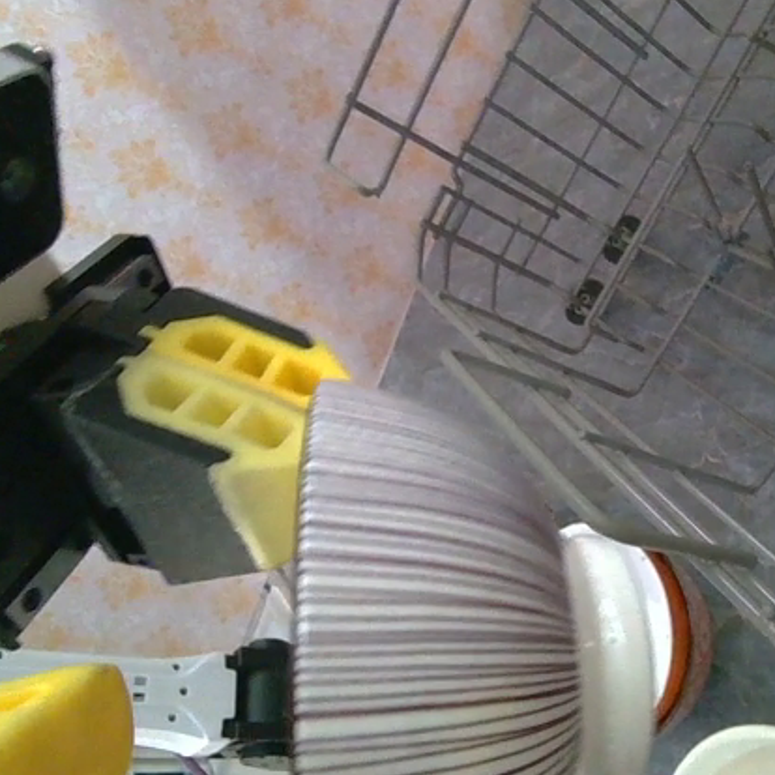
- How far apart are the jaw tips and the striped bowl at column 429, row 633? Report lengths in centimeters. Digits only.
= 1.2
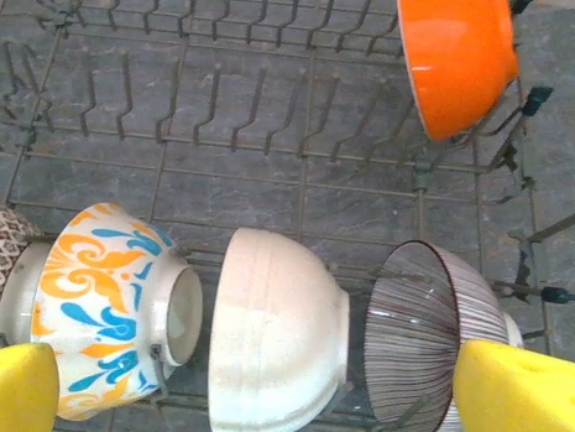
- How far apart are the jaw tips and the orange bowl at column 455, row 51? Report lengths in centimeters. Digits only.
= 25.5
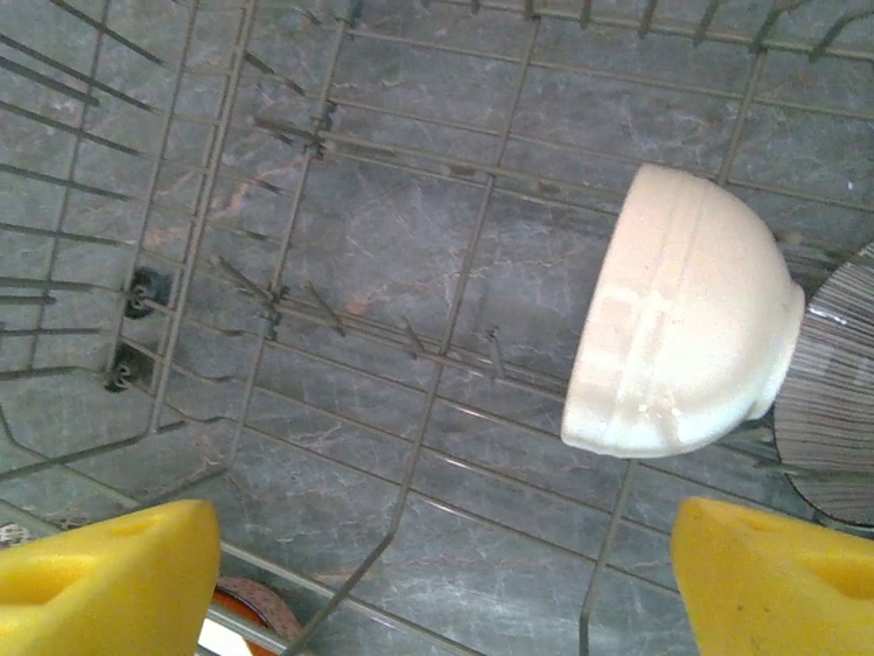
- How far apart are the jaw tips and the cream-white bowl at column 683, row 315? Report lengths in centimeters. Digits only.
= 10.5
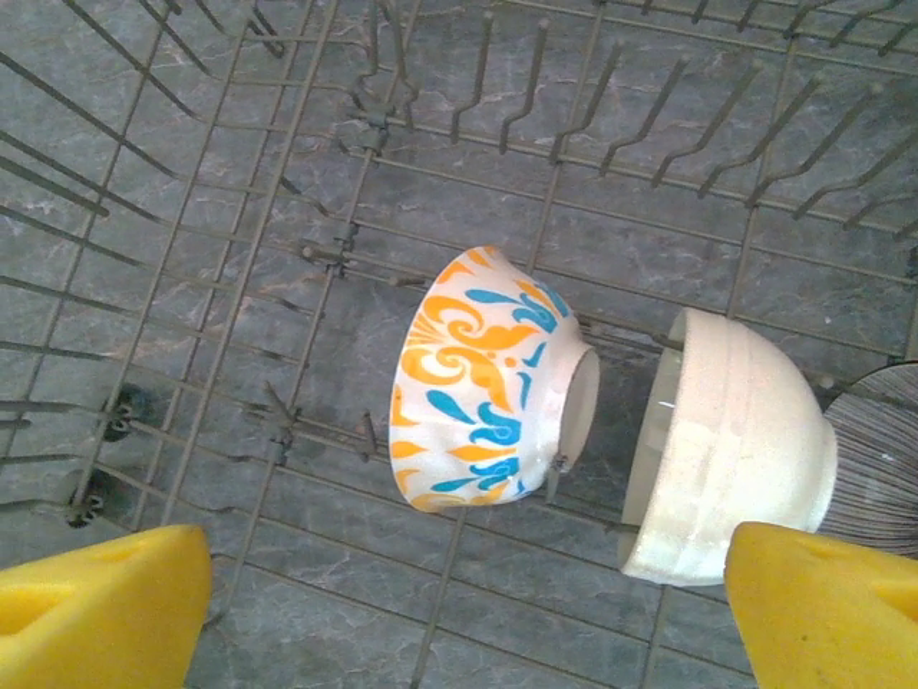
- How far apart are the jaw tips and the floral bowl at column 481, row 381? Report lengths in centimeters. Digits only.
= 11.3
